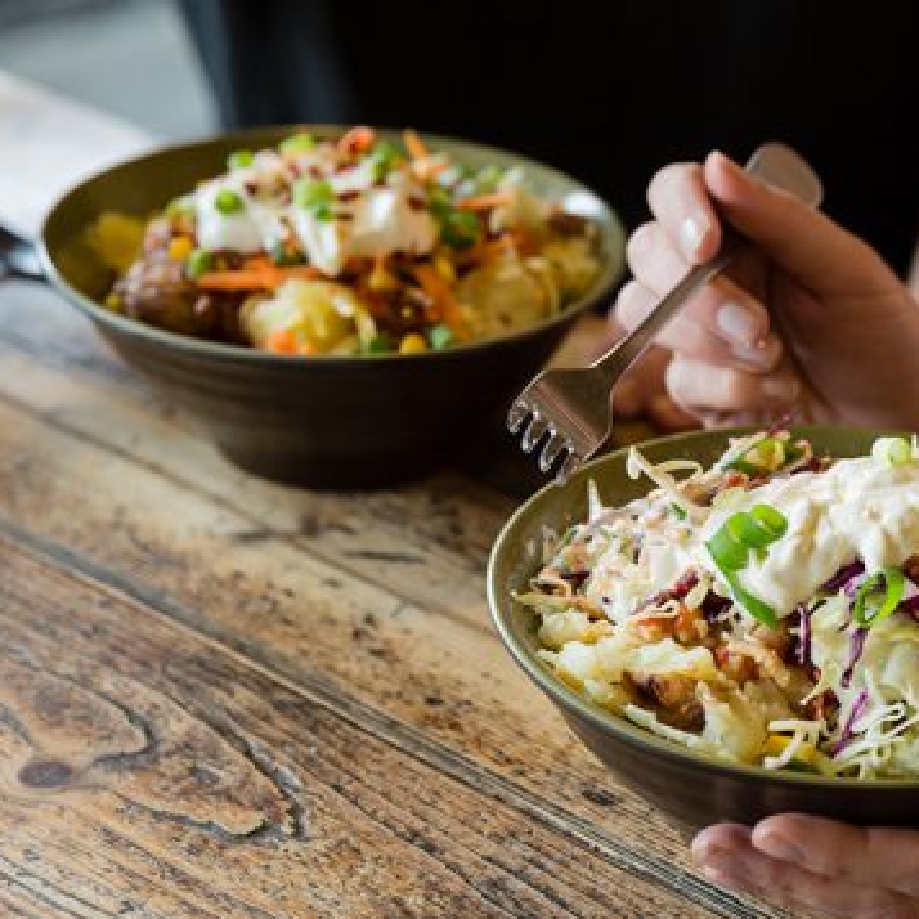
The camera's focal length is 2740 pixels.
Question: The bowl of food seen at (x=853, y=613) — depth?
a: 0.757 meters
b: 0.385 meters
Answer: a

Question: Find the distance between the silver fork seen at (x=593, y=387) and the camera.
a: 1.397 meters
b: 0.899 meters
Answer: b

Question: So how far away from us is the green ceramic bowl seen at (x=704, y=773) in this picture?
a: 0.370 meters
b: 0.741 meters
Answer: b

